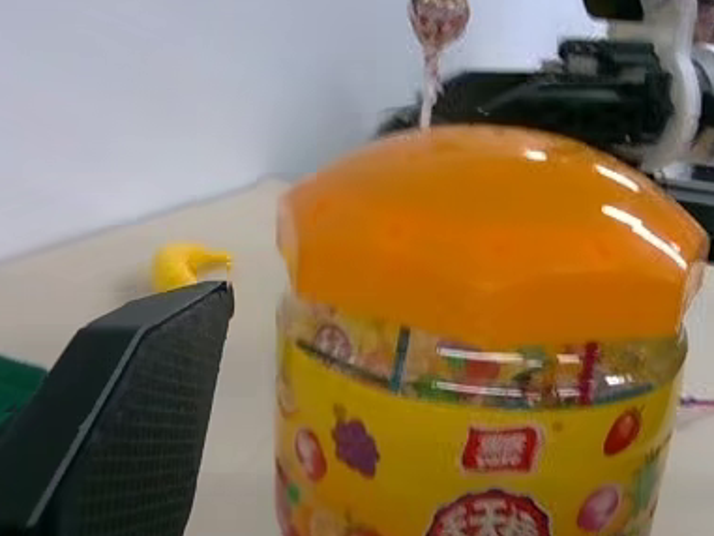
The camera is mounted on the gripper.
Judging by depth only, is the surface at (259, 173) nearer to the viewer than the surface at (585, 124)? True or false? false
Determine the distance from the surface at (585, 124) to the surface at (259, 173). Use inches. approximately 25.6 in
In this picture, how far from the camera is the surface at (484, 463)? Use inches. approximately 6.8 in
